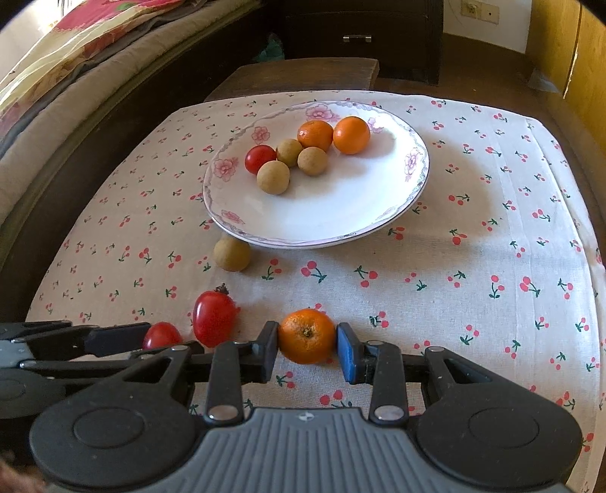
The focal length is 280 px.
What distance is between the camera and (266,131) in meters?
0.261

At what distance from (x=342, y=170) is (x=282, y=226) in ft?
0.243

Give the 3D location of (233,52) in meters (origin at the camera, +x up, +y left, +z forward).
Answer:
(0.538, 0.182, 0.557)

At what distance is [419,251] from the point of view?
18.8cm

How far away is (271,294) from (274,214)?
0.217ft

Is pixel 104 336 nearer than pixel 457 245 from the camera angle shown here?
Yes

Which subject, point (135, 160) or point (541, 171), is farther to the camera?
point (135, 160)

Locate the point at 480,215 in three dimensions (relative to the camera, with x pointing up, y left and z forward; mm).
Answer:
(39, -138, 191)

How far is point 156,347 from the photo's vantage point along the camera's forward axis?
150 mm

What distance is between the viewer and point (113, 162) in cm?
35.1

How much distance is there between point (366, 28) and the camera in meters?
0.623

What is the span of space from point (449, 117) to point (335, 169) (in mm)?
160

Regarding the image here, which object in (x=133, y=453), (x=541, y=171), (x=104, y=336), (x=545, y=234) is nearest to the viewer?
(x=133, y=453)

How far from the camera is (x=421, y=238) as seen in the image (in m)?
0.192

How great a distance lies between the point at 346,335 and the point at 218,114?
36.3 cm

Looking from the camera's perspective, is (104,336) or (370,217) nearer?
(104,336)

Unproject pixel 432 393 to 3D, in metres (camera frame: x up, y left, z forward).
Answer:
(-0.038, -0.038, 0.072)

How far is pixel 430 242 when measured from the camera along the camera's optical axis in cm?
18.9

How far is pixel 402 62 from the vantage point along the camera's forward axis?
692 mm

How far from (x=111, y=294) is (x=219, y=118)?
267 millimetres

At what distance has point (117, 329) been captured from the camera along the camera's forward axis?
15.1 cm

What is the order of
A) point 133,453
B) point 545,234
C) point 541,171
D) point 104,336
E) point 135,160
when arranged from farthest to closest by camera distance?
point 135,160
point 541,171
point 545,234
point 104,336
point 133,453

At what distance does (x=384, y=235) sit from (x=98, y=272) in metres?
0.271
